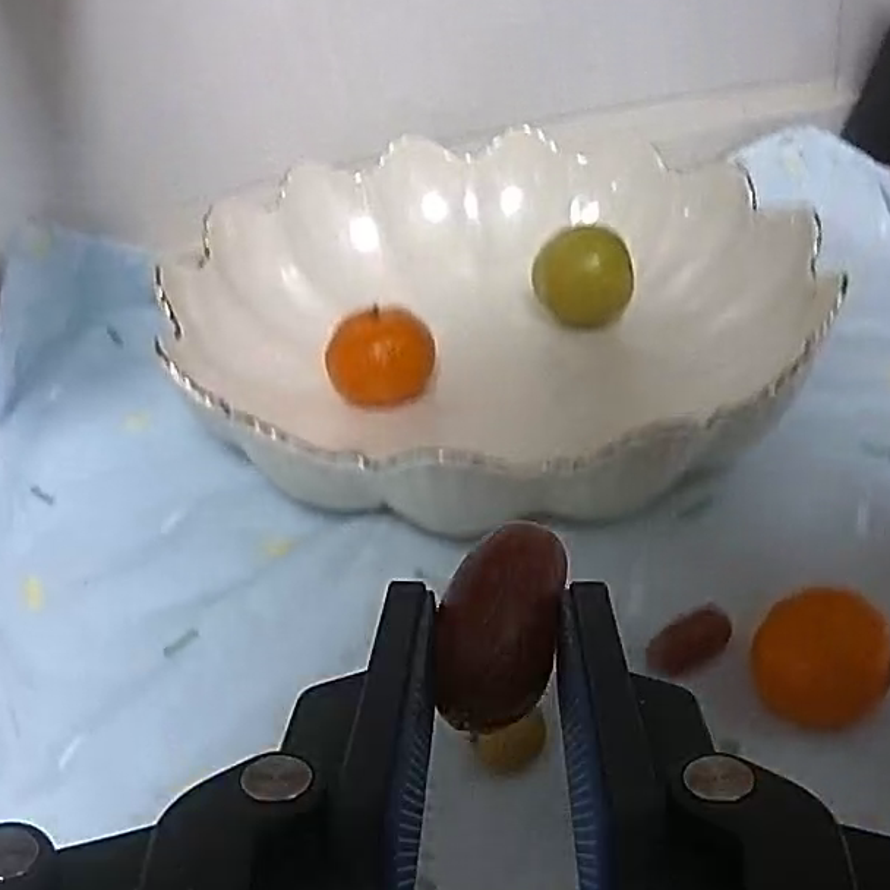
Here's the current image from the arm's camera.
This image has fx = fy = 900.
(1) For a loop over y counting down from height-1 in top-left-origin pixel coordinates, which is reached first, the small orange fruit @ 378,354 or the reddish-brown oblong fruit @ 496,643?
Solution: The reddish-brown oblong fruit
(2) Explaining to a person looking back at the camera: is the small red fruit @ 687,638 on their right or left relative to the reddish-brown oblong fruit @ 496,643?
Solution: Left
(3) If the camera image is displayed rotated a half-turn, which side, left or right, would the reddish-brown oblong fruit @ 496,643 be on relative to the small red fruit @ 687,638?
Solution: Right
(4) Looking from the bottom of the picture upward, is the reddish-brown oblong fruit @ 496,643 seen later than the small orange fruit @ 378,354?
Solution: No
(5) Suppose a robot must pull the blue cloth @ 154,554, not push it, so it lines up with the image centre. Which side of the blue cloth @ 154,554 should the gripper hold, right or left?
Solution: Right
